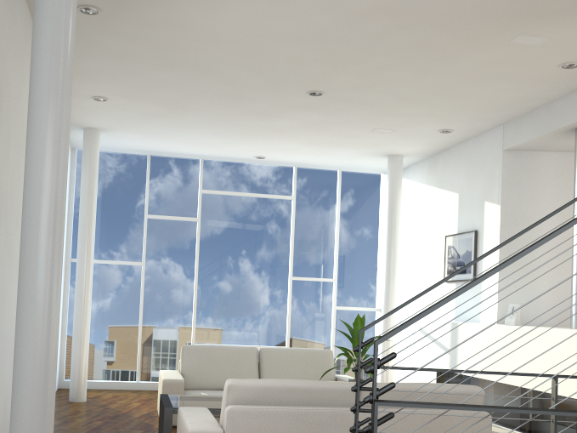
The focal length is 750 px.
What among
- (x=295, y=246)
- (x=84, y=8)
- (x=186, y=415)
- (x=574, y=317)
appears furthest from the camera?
(x=295, y=246)

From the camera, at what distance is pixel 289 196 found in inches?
319

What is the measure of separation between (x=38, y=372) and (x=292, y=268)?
5565 mm

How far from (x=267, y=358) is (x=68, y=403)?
1771 millimetres

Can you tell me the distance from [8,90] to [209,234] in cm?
451

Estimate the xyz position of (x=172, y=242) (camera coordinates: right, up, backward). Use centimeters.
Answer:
(-121, -27, -778)

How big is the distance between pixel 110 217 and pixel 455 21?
4.66 m

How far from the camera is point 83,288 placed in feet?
21.4

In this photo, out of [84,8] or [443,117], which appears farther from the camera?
[443,117]

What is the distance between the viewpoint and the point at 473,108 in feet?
18.4

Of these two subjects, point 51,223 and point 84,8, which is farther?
point 84,8

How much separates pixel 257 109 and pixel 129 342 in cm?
305

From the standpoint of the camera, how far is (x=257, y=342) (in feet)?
25.8

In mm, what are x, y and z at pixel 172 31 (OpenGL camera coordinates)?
(-643, 1024, -4258)

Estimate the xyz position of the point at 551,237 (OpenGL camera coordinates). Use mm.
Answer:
(579, -48, -1680)

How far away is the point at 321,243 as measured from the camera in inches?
321

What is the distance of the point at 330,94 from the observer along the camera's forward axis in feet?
17.7

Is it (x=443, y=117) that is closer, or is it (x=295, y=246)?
(x=443, y=117)

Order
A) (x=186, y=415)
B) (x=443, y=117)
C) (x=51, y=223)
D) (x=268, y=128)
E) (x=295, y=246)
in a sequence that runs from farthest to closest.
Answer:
(x=295, y=246)
(x=268, y=128)
(x=443, y=117)
(x=186, y=415)
(x=51, y=223)

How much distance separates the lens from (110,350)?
7.52 meters

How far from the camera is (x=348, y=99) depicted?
547 centimetres

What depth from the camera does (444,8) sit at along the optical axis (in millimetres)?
3817

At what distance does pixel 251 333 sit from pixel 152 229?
1499mm
